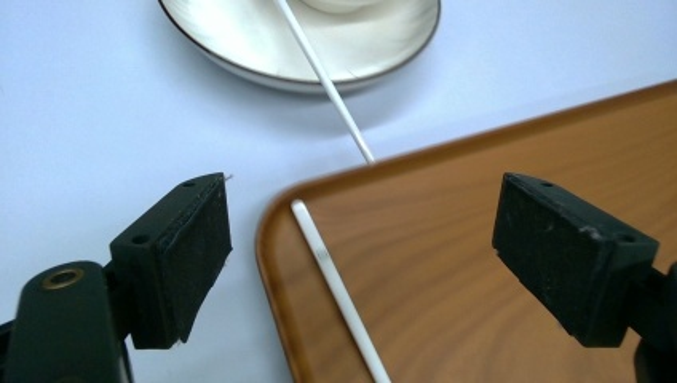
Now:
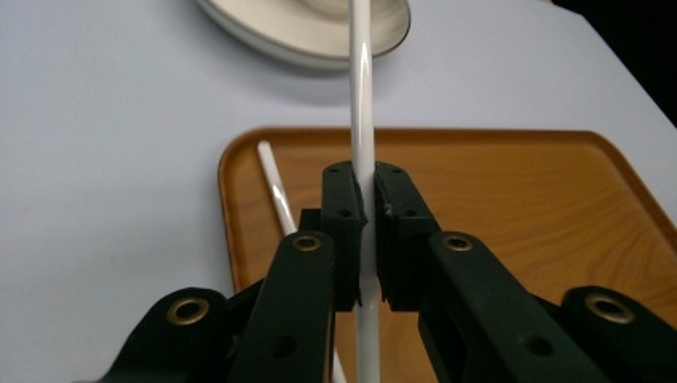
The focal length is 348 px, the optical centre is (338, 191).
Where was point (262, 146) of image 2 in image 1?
[296, 206]
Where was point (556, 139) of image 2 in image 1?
[636, 99]
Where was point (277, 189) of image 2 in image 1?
[320, 252]
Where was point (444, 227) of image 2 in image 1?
hidden
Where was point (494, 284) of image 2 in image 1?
on the gripper
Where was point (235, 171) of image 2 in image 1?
[273, 241]
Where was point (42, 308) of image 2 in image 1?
out of view
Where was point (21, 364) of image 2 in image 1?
out of view
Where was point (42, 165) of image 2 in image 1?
hidden
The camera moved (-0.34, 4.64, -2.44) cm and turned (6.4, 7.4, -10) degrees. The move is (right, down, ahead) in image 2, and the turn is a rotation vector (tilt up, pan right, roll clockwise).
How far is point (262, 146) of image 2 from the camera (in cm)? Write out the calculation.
In image 1: (296, 206)
Lens distortion: small
Corrected for the turn = (296, 206) rotated by (-6.4, -7.4, 10) degrees = (243, 234)
Parallax in y = 234 - 146 = 88 px
Pixels from centre = 234 - 191 = 43 px
Depth = (focal length × move down - pixels from centre × move ahead) / parallax = (348 × 4.64 - 43 × (-2.44)) / 88 = (1614.72 - (-104.92)) / 88 = 1719.64 / 88 = 19.5 cm
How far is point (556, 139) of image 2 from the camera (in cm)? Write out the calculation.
In image 1: (636, 99)
Lens distortion: small
Corrected for the turn = (636, 99) rotated by (-6.4, -7.4, 10) degrees = (569, 189)
Parallax in y = 189 - 139 = 50 px
Pixels from centre = 189 - 191 = -2 px
Depth = (focal length × move down - pixels from centre × move ahead) / parallax = (348 × 4.64 - (-2) × (-2.44)) / 50 = (1614.72 - 4.88) / 50 = 1609.84 / 50 = 32.2 cm
